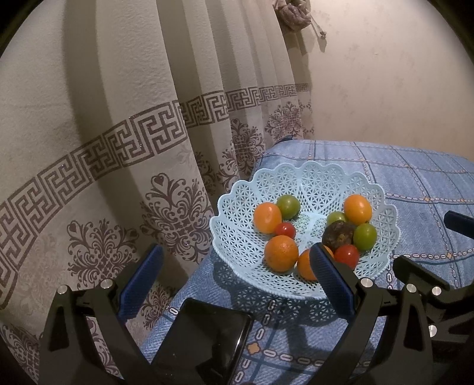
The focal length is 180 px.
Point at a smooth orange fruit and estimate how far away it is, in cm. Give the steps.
Location: (280, 251)
Edges: (266, 263), (295, 243)
Span in pixels = √((295 - 266)² + (263 - 243)²) = 35 px
Real span ≈ 3.6 cm
Depth = focal length × real span / span in pixels = 180 × 3.6 / 35 = 18.5 cm
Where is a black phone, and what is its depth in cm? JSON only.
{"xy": [201, 348], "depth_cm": 12.2}
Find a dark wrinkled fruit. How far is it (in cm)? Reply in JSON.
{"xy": [338, 234], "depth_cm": 17.4}
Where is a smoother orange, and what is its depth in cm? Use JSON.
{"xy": [358, 209], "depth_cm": 17.8}
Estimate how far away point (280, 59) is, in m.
0.54
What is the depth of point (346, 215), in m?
0.19
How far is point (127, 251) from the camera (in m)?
0.23
